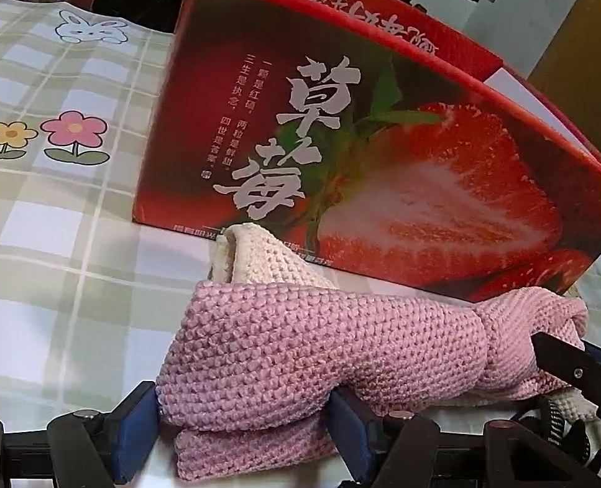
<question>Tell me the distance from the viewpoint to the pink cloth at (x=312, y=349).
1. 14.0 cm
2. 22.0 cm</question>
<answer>1. 14.0 cm</answer>
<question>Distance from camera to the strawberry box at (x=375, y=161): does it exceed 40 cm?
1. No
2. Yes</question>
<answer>1. No</answer>
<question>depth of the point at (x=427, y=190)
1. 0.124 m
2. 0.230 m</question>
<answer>2. 0.230 m</answer>
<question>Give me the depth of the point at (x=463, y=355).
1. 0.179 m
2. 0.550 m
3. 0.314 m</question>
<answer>1. 0.179 m</answer>
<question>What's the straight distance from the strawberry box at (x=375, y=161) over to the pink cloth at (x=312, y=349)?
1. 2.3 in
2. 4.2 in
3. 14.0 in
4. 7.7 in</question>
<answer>2. 4.2 in</answer>
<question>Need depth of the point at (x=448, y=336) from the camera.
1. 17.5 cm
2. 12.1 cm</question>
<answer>1. 17.5 cm</answer>
